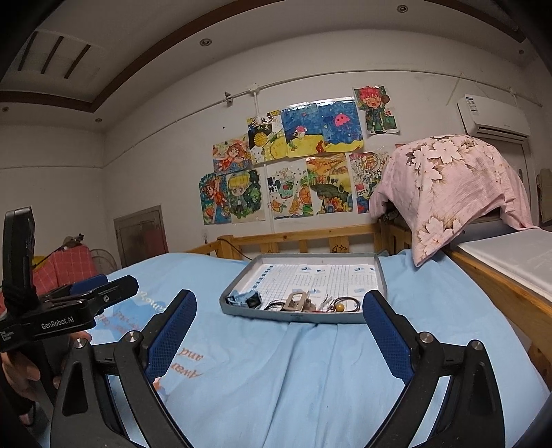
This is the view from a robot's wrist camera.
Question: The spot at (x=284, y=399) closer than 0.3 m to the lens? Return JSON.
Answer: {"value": true}

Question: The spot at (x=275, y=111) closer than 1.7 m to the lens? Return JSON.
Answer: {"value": true}

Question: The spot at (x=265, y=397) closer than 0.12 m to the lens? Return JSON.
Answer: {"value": false}

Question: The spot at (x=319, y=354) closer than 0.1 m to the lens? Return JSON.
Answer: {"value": false}

